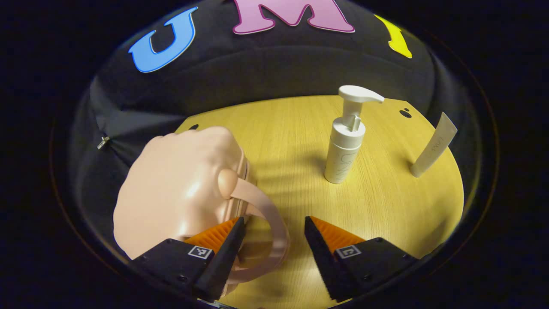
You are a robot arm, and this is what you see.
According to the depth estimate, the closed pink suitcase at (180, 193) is 4.4 inches from the camera.
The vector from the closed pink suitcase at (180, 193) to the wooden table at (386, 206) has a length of 12.5 inches.
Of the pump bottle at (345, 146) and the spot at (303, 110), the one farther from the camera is the spot at (303, 110).
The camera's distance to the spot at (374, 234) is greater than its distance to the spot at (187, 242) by 3.5 inches.
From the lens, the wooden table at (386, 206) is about 7.2 inches away.
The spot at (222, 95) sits 18.0 inches from the camera.
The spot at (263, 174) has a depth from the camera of 11.1 inches.
